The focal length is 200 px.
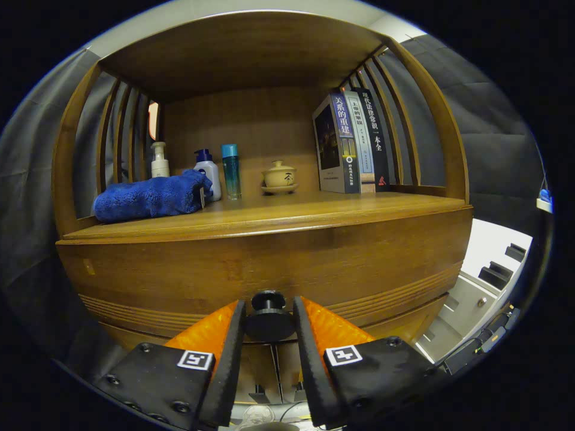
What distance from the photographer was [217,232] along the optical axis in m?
0.16

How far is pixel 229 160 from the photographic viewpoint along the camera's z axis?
0.44 m

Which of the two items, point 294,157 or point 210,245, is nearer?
point 210,245

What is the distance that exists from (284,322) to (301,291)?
1.91 inches

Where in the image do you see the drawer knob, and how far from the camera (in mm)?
(270, 316), 122 mm

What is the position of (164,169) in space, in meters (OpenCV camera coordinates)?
(-0.308, -0.139, 0.415)

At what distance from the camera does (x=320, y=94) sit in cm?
50.7

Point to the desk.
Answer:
[297, 212]

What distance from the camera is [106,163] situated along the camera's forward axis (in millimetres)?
239

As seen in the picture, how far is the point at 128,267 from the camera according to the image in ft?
0.48

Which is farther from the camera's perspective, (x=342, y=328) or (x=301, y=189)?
(x=301, y=189)

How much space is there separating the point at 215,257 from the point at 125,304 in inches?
5.90

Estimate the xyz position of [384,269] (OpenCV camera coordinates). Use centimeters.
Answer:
(10.2, 6.2, 17.8)

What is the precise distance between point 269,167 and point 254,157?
0.05m

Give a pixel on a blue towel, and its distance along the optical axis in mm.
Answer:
[151,197], 218 mm

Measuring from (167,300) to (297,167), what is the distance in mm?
491

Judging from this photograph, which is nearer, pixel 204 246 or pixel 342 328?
pixel 342 328

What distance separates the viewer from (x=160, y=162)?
405mm

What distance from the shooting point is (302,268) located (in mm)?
166

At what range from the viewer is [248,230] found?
0.524 feet
